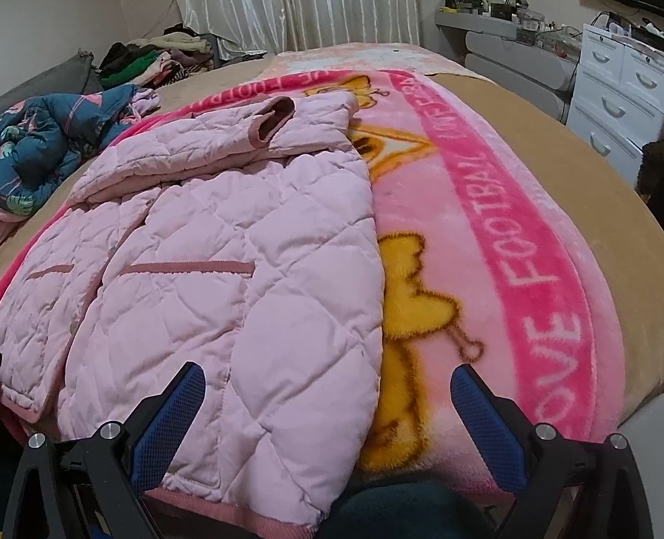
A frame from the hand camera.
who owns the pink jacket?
Can't tell from the photo
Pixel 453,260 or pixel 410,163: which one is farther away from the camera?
Pixel 410,163.
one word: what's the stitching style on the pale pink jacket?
Quilted
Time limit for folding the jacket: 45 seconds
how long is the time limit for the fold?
The time limit is 45 seconds.
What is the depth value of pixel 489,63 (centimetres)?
146.1 cm.
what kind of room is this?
A bedroom
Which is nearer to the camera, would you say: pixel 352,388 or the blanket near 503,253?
Pixel 352,388.
